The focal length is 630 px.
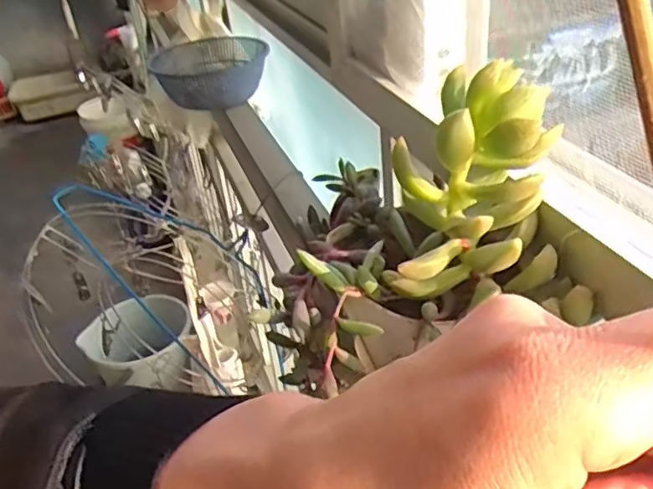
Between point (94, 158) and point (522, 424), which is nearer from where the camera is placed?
point (522, 424)

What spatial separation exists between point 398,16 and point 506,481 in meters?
0.304

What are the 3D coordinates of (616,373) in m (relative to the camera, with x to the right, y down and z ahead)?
(0.052, 0.023, 0.113)

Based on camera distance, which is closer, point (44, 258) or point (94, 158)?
point (44, 258)

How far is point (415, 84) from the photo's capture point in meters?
0.387

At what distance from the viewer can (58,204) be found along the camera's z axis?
0.666 meters

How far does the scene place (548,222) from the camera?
26.3cm

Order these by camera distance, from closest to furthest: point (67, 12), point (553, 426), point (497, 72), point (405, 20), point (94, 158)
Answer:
point (553, 426)
point (497, 72)
point (405, 20)
point (94, 158)
point (67, 12)

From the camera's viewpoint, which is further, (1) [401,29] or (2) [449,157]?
(1) [401,29]

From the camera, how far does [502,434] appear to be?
11.6 centimetres

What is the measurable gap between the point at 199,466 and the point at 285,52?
2.561ft

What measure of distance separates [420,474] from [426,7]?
296 millimetres

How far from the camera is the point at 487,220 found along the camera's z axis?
236 mm

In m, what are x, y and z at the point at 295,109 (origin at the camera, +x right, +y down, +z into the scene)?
(-0.049, -0.219, 1.025)

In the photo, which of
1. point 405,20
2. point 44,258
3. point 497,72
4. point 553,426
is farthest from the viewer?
point 44,258

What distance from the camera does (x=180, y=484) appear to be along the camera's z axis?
0.171 metres

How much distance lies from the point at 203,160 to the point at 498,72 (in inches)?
42.77

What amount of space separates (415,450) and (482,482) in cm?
1.6

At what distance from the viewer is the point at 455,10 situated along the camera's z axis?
1.267 feet

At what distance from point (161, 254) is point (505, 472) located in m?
0.916

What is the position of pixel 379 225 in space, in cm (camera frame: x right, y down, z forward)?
(2.9, -1.0, 35.2)

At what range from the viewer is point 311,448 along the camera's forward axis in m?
0.149

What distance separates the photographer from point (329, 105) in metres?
1.029
